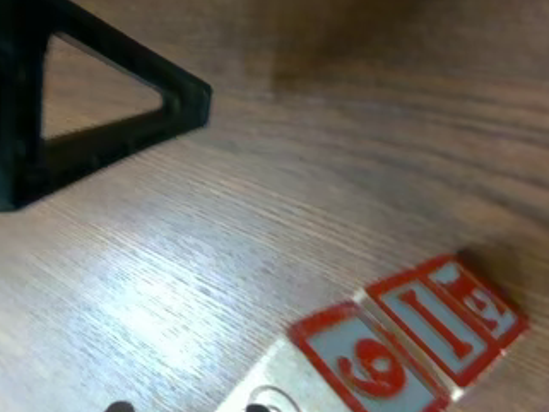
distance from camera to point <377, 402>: 10.8 cm.
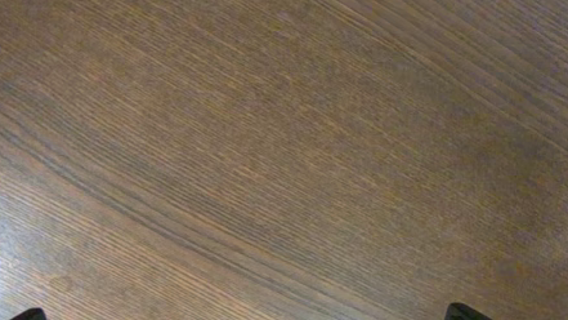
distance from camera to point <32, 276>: 24.2 cm.
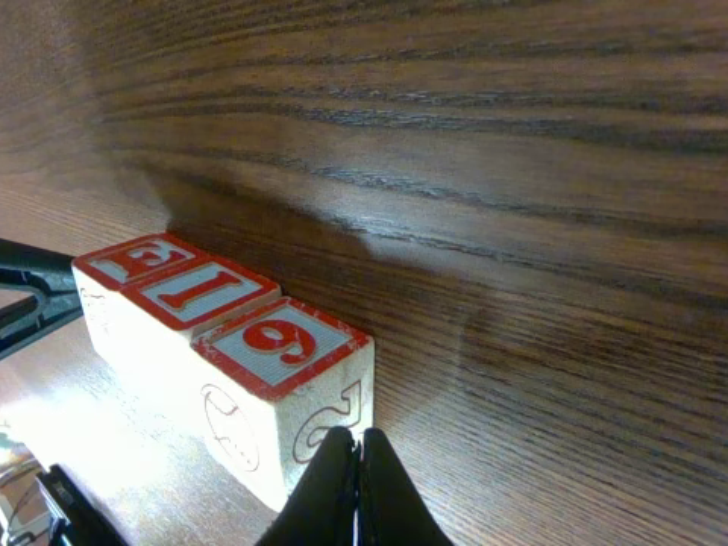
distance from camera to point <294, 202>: 11.1 cm.
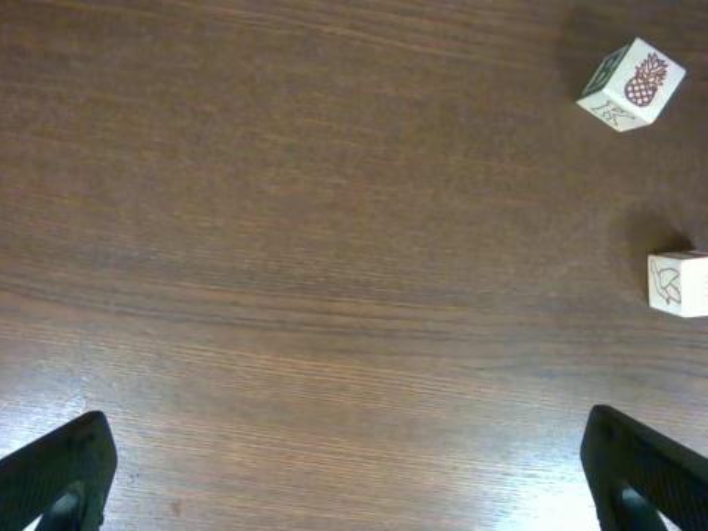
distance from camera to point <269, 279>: 27.0 cm.
